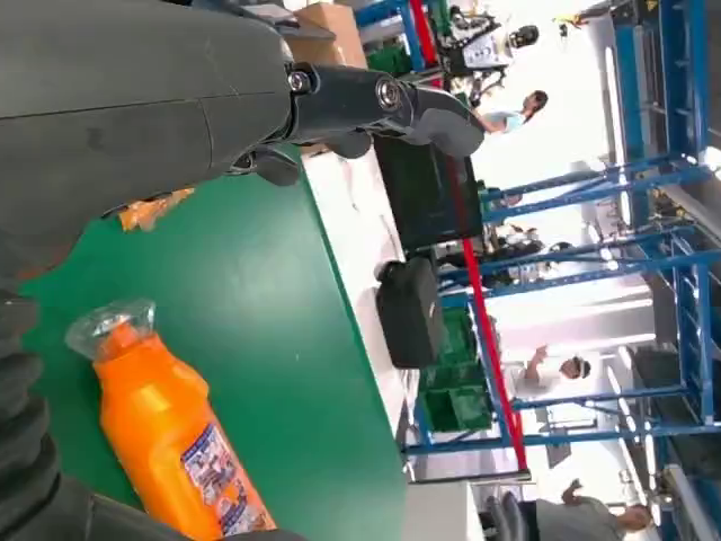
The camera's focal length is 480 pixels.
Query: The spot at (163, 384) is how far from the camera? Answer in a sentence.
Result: The spot at (163, 384) sits 13.6 inches from the camera.
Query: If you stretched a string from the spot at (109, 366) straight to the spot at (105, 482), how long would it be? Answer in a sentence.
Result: The spot at (109, 366) and the spot at (105, 482) sit about 3.7 inches from each other.
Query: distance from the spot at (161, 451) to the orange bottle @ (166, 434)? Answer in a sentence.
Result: The distance from the spot at (161, 451) to the orange bottle @ (166, 434) is 0.5 inches.
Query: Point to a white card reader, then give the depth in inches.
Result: I can't answer that: there isn't a white card reader in the photo.
